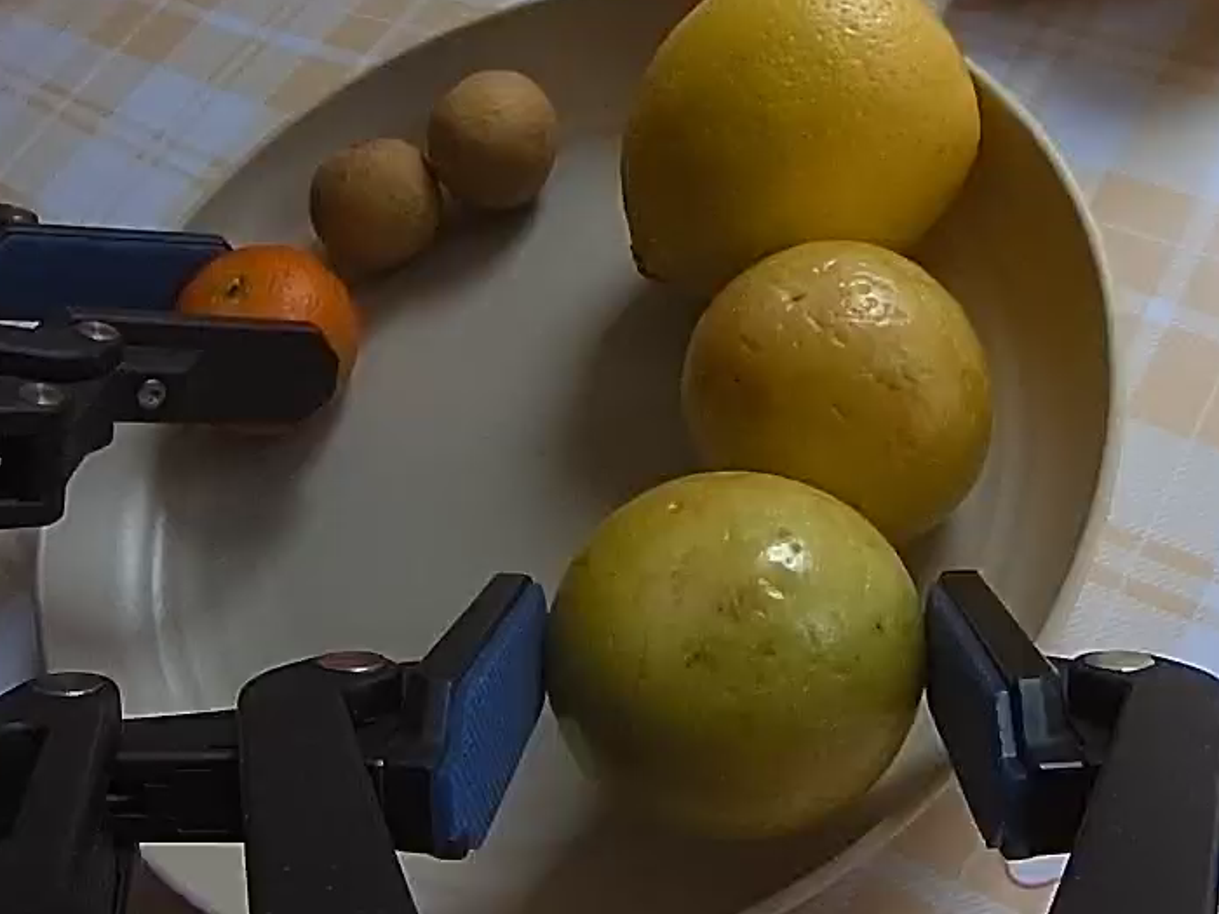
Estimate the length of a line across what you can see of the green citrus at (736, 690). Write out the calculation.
Physical span ≈ 4.0 cm
Edge pixels: (736, 472), (736, 838)
Span in the image = 838 - 472 = 366 px
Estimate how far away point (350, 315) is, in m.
0.246
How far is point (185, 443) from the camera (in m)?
0.250
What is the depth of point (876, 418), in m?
0.176
